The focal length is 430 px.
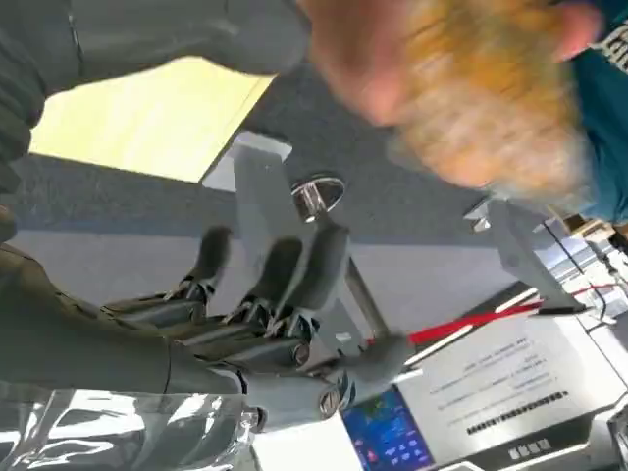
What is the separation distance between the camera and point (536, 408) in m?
5.336

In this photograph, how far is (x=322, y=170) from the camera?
6.718 ft

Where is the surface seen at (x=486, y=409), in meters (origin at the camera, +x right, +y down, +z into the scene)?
(2.321, 2.355, 5.743)

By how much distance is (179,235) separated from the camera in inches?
80.78

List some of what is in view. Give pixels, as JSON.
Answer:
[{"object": "card", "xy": [488, 88]}]

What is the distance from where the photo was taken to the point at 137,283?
222.1 cm

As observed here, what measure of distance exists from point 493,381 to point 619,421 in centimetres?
228.1

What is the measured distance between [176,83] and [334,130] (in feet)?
4.665

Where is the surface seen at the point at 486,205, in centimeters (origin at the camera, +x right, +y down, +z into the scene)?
(131.6, -22.9, 328.2)

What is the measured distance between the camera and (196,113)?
0.520 meters

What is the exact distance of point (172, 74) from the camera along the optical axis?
18.12 inches

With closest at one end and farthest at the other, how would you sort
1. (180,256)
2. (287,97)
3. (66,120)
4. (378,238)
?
(66,120), (287,97), (180,256), (378,238)

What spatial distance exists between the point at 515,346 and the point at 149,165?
6010mm

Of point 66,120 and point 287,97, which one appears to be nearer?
point 66,120

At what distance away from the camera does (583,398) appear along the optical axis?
501.4cm

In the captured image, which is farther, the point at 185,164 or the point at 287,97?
the point at 287,97

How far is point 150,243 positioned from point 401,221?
1.674 m

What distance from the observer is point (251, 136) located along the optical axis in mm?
1658
